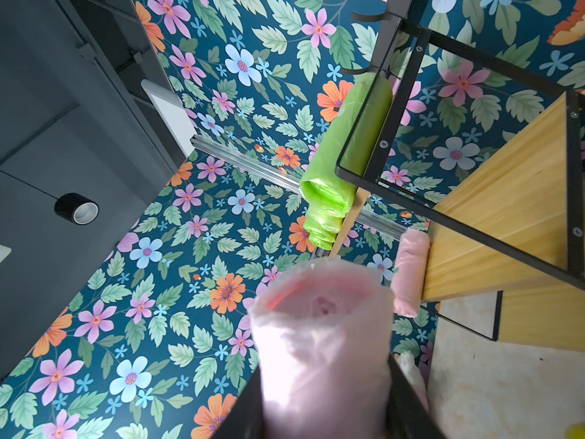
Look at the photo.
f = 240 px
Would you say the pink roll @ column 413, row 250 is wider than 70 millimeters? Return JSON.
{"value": false}
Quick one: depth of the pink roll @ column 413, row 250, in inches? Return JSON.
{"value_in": 17.3}
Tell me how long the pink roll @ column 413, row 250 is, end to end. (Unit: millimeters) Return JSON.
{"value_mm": 148}
